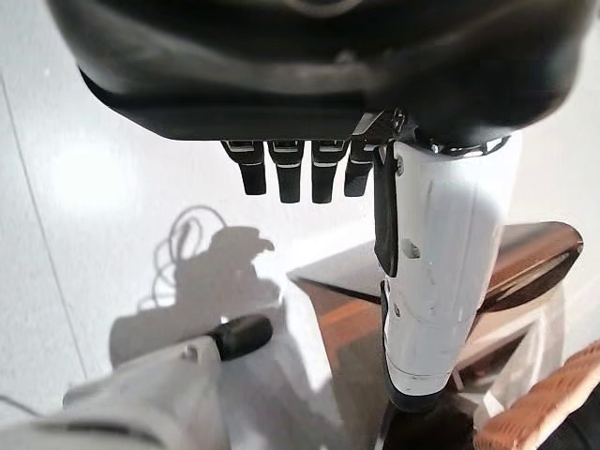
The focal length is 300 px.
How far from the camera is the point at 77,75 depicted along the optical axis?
0.600 meters

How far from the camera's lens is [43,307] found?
48.8cm

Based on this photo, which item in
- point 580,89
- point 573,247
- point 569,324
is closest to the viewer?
point 573,247

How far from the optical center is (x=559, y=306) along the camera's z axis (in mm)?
808

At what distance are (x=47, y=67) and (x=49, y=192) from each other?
0.259m

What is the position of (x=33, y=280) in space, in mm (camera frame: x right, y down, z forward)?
(-444, 97, 493)

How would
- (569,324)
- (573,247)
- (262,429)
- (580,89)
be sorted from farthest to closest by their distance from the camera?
(580,89), (569,324), (262,429), (573,247)

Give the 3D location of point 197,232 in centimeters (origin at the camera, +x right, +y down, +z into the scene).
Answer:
(-21.1, 2.3, 58.3)

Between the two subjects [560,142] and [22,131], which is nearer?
[22,131]

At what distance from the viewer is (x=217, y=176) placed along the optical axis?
0.627m

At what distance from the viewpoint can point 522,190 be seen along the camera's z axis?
886 millimetres

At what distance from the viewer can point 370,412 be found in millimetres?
582

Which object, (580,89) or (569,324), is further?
(580,89)

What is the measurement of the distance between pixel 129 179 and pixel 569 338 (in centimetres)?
111.0

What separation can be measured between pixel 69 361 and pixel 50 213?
0.248 m

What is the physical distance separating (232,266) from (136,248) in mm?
170

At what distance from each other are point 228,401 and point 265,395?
0.212 feet

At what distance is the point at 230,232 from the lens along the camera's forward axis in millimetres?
601

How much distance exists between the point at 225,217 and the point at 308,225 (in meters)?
0.174

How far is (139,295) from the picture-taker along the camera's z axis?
52.8 centimetres

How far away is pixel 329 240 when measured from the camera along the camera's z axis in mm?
656

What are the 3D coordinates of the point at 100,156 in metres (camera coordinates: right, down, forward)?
(-0.386, -0.121, 0.570)
